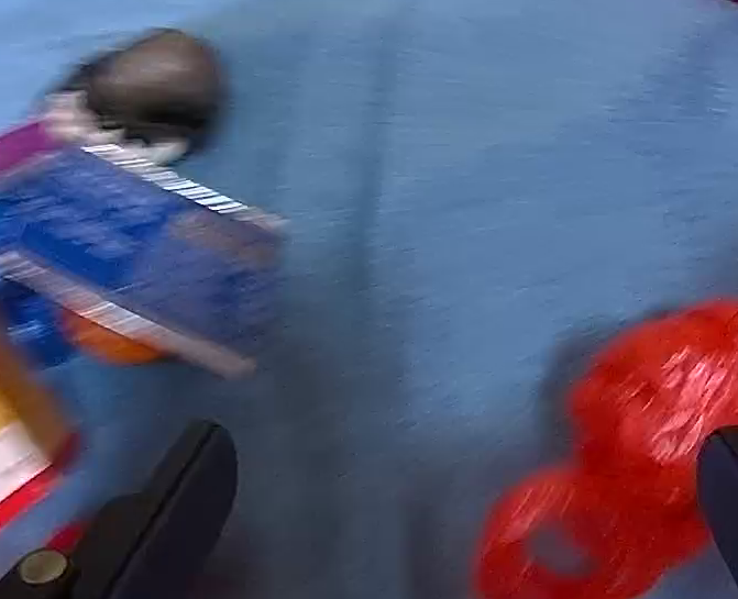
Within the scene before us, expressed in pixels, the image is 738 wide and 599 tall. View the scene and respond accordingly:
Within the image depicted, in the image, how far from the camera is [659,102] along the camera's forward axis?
10.93 inches

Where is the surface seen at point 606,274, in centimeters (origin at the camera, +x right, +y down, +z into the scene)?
(8.5, -0.8, 23.3)

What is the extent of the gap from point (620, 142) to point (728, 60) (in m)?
0.093

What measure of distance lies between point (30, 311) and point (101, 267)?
54 mm

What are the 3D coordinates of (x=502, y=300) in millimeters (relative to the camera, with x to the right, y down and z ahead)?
(46, 1, 233)

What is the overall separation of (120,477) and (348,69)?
0.217 meters

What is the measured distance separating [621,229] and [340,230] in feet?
0.357

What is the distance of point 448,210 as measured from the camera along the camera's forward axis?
0.259 m

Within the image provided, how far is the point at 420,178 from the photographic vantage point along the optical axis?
0.891 feet

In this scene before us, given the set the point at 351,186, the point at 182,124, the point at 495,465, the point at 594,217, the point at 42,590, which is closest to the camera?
the point at 42,590

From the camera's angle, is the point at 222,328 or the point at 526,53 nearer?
the point at 222,328

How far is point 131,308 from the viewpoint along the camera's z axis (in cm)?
20.6

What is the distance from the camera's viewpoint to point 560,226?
0.247m

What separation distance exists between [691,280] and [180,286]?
0.584ft

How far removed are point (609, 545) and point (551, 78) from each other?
0.728 ft

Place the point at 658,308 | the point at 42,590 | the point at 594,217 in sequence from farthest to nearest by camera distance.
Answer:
the point at 594,217 > the point at 658,308 > the point at 42,590

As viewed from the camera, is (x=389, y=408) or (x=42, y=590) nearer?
(x=42, y=590)

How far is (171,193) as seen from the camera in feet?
0.722

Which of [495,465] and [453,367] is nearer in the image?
[495,465]

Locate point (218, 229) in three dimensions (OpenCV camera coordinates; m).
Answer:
(-0.051, -0.023, 0.223)

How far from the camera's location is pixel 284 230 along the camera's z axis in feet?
0.882

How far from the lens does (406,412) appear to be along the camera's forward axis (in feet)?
0.709

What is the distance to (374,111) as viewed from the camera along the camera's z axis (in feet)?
0.986
